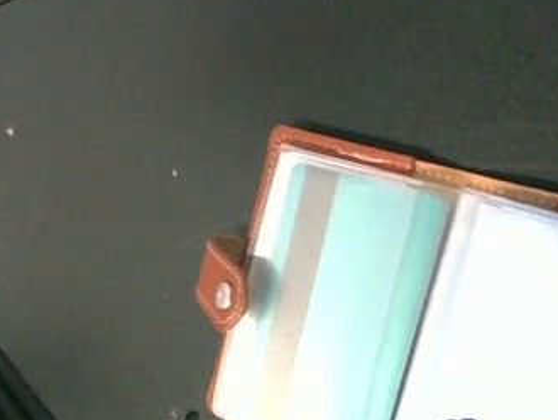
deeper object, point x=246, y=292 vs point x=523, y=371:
Point x=246, y=292.
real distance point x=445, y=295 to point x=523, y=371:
2.8 cm.
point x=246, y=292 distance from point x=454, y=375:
6.9 cm.
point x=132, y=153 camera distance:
29.4 cm.
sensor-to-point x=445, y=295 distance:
17.3 cm.
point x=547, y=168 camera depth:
16.5 cm.
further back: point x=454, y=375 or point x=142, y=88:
Point x=142, y=88.
